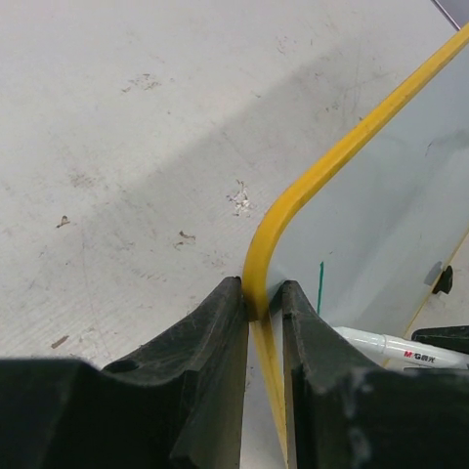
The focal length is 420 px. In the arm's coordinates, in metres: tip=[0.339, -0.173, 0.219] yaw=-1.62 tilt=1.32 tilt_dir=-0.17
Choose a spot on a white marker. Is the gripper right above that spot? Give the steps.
White marker: at (418, 354)
Spot straight below the gripper: (262, 287)
Gap right in the picture ~ 0.088 m
Gap up in the picture ~ -0.015 m
Picture right, in the arm's axes = (cos(yaw), sin(yaw)) = (cos(-1.62), sin(-1.62)) = (-0.049, -0.999)
Picture up, in the arm's axes = (-sin(yaw), cos(yaw)) = (0.999, -0.049)
Move = gap right * picture right + gap up * picture up = 0.088 * (-0.049, -0.999) + (-0.015) * (0.999, -0.049) = (-0.019, -0.087) m
New position = tip + move = (0.339, -0.173) + (-0.019, -0.087) = (0.320, -0.260) m
Length of the move = sqrt((-0.019)**2 + (-0.087)**2) = 0.089 m
Lined up (within 0.02 m)? 0.089 >= 0.02, so no
